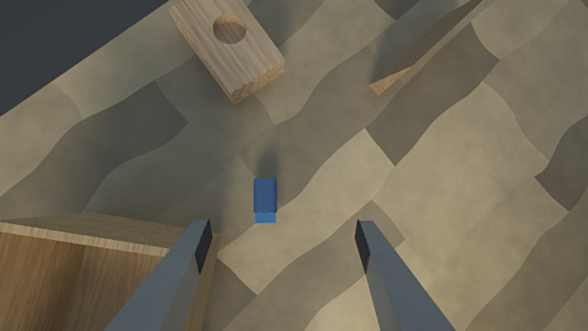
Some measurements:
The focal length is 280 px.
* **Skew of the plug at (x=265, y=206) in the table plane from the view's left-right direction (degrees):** 89°
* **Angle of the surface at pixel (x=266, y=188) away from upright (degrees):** 88°
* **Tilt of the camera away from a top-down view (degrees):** 9°
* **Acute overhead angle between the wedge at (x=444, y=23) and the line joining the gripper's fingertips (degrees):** 43°
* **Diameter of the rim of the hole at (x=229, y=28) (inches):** 1.2 inches
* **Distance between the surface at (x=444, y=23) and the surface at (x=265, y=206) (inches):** 10.4 inches
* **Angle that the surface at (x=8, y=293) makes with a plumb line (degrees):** 0°
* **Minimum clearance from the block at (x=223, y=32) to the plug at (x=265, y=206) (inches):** 3.1 inches
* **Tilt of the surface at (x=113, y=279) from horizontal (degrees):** 0°
